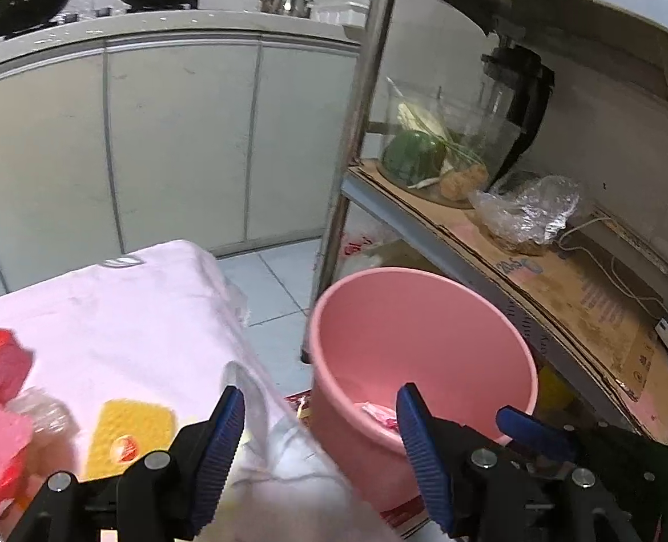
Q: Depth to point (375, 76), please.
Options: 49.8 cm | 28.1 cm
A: 49.8 cm
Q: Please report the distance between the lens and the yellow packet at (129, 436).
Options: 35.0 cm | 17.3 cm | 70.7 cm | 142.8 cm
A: 17.3 cm
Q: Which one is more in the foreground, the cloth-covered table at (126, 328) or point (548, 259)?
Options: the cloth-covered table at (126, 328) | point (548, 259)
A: the cloth-covered table at (126, 328)
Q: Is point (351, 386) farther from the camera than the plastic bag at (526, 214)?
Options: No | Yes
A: Yes
